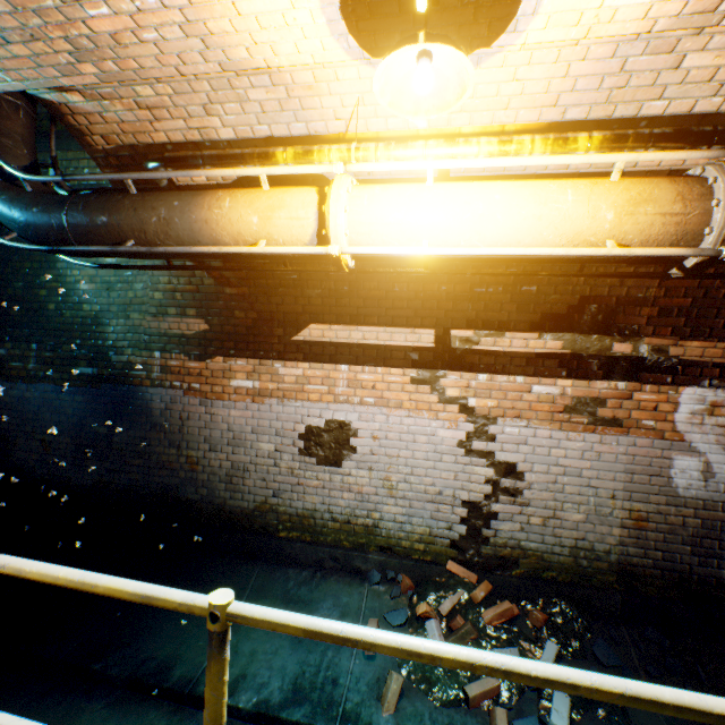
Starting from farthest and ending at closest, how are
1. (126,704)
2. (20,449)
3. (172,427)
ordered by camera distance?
(20,449) → (172,427) → (126,704)

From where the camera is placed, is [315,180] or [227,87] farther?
[315,180]

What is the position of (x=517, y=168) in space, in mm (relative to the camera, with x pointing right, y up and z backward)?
(1231, 1547, -2887)

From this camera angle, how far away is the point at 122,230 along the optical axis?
2.53m

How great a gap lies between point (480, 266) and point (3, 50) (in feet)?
12.5

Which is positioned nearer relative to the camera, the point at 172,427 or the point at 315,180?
the point at 315,180

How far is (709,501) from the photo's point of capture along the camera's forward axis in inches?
139

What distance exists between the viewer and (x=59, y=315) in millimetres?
4918

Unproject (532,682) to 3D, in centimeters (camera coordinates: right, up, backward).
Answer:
(39, -73, -83)

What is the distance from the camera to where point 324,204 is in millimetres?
2236

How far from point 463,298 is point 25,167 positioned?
3.93m

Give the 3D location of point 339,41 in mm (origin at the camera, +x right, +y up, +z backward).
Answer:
(-135, 1864, -2104)

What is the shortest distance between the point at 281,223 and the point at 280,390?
7.84 feet

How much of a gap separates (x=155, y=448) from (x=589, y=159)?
5.20 meters

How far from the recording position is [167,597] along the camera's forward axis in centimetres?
100

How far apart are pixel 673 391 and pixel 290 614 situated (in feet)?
13.6

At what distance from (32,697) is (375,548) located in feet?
10.3

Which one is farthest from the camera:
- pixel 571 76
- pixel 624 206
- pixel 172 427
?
pixel 172 427

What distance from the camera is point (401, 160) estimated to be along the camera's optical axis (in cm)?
250

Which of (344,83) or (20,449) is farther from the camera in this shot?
(20,449)

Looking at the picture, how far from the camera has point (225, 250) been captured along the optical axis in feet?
7.61

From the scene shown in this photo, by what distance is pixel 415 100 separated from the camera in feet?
6.38

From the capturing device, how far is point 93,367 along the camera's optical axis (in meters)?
4.82
